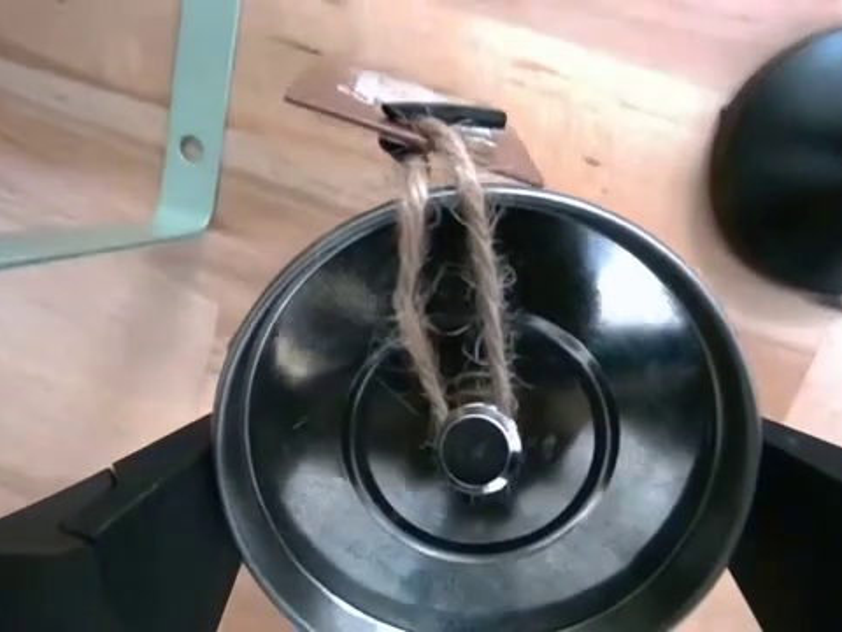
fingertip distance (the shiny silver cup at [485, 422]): 31 mm
